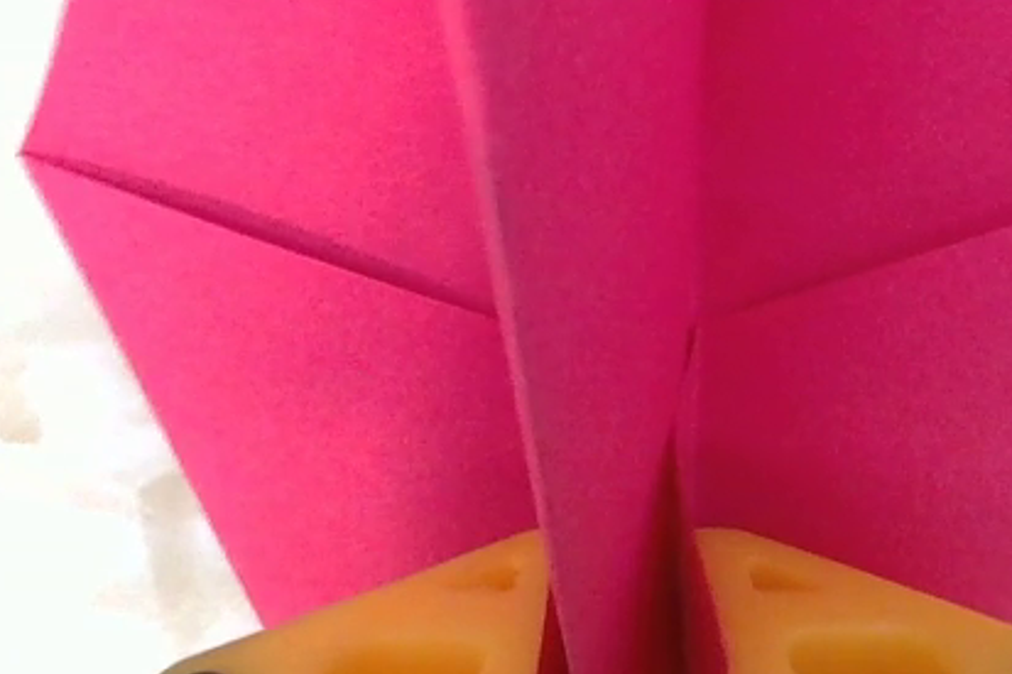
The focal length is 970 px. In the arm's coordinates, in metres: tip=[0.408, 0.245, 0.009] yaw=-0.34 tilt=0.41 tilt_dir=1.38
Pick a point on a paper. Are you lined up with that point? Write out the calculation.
Paper: at (667, 74)
Spot straight below the gripper: (639, 573)
Gap right in the image: about 0.004 m
Gap up in the image: about 0.046 m
Image right, in the arm's axes = (cos(yaw), sin(yaw)) = (cos(-0.34), sin(-0.34)) = (0.943, -0.333)
Image up, in the arm's axes = (-sin(yaw), cos(yaw)) = (0.333, 0.943)
Move = gap right * image right + gap up * image up = 0.004 * (0.943, -0.333) + 0.046 * (0.333, 0.943) = (0.019, 0.042) m
New position = tip + move = (0.408, 0.245) + (0.019, 0.042) = (0.427, 0.287) m
Distance to move = sqrt(0.019^2 + 0.042^2) = 0.046 m
Lined up (within 0.02 m)? 0.046 >= 0.02, so no
